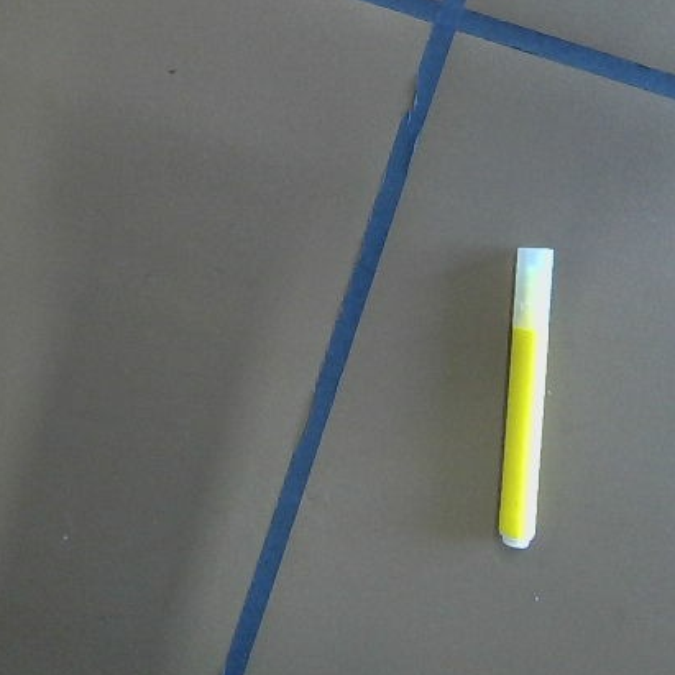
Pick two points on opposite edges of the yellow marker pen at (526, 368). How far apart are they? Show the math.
True size: about 13.4 cm
Edges: (515, 547), (535, 248)
Apparent size = sqrt((535 - 515)^2 + (547 - 248)^2) = 300 px
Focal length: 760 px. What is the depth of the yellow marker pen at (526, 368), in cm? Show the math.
Distance = focal length * true size / apparent size = 760 * 13.4 / 300 = 33.9 cm
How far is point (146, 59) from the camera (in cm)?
34.0
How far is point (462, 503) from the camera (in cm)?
34.6
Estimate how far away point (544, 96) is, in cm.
33.6
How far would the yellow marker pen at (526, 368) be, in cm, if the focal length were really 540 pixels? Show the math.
Distance = focal length * true size / apparent size = 540 * 13.4 / 300 = 24.1 cm
